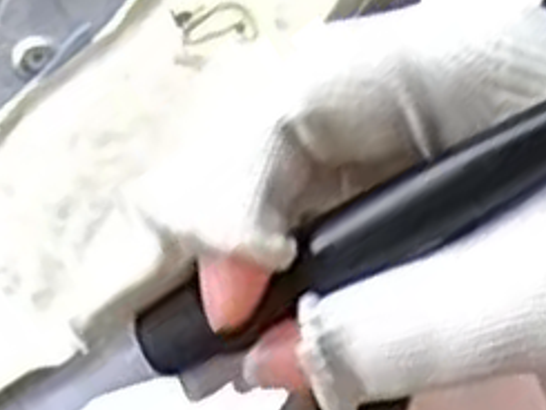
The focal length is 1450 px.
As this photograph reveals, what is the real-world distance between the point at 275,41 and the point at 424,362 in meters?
0.351

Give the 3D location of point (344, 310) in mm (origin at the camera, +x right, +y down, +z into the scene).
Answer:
(13, 19, 257)

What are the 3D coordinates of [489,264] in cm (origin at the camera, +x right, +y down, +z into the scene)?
(3.8, 1.0, 25.5)

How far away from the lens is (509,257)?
0.255 m

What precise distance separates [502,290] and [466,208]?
0.018 meters

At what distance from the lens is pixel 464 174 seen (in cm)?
26.1

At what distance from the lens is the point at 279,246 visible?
10.08 inches

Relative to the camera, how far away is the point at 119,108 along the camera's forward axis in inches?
23.24

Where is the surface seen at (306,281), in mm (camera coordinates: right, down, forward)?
(6, 14, 263)

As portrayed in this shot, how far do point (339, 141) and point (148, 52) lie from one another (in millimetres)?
347

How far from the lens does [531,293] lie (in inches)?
9.95

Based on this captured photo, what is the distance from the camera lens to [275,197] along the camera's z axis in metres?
0.257

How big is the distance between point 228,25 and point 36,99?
8.4 centimetres

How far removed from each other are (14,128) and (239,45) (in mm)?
97

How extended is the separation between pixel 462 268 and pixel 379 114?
0.031 meters

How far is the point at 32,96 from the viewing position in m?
0.595

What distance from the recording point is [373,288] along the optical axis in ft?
0.841

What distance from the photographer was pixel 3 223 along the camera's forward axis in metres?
0.574
